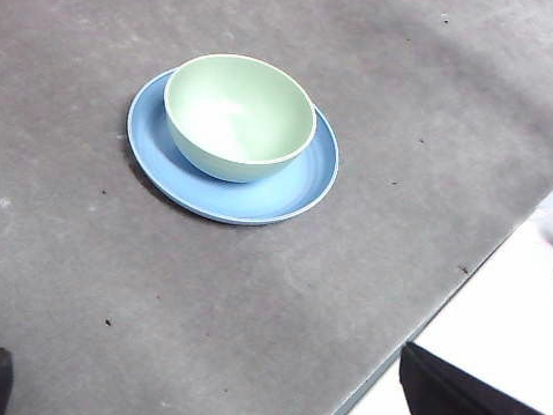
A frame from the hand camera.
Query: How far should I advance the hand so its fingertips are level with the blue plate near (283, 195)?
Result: 35.4 cm or so.
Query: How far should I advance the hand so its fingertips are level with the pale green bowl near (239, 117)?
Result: 43.0 cm or so.
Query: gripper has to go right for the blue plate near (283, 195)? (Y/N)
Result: Y
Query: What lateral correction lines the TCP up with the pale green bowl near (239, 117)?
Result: About 3.0 cm right.
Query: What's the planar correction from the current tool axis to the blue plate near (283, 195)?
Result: Go 6.7 cm right and 6.4 cm down.
